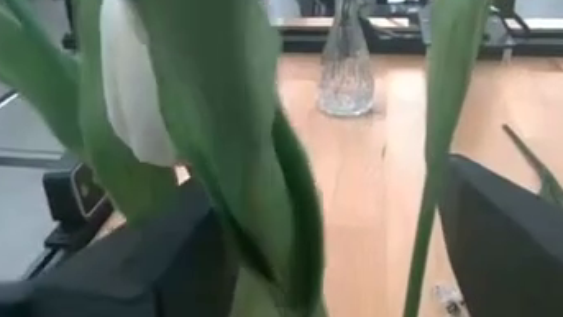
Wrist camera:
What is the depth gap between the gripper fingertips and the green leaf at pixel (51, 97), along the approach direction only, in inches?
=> 0.5 inches
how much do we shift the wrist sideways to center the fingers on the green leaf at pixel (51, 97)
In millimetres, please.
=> left by 64 millimetres
